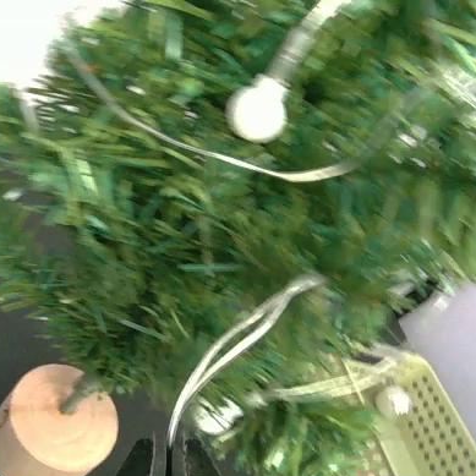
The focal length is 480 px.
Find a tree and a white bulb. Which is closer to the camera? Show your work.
Tree: pixel (182, 238), depth ≈ 16.7 cm
White bulb: pixel (256, 110), depth ≈ 14.2 cm
Comparison: 14.2 < 16.7
Answer: white bulb
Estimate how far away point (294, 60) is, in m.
0.14
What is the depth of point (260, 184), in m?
0.16
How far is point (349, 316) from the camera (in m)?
0.14
